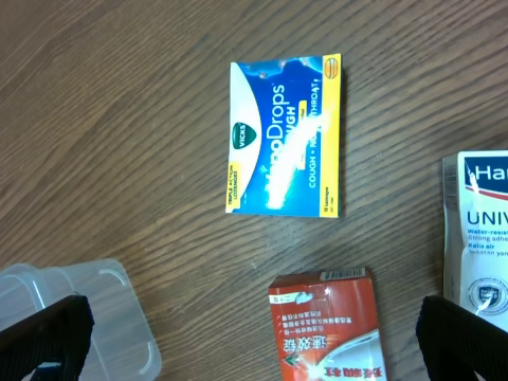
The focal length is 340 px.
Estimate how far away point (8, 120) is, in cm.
36.5
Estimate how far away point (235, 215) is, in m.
0.282
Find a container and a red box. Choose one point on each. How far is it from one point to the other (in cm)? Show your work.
Container: at (47, 284), depth ≈ 22.1 cm
Red box: at (322, 302), depth ≈ 22.8 cm
Offset in the image plane ≈ 18.0 cm
Depth offset = 22.8 - 22.1 = 0.7 cm
Straight-line distance = √(offset in the image plane² + depth offset²) = √(18.0² + 0.7²) = 18.0 cm
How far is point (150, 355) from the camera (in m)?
0.281
